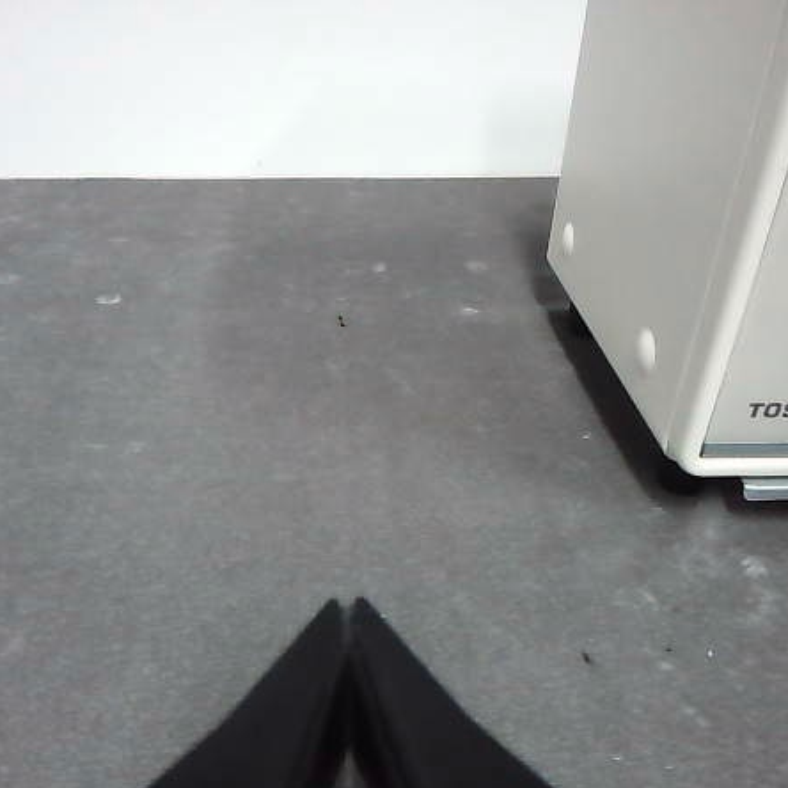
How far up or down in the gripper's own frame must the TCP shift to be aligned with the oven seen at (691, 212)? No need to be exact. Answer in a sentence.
For the arm to point straight at the oven seen at (691, 212), its up/down shift in the gripper's own frame is 4 cm up.
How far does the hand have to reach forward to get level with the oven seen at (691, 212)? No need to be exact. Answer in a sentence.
The axial distance from the jaws to the oven seen at (691, 212) is 19 cm.
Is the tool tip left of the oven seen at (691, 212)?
yes
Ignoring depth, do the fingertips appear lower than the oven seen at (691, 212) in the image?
Yes.
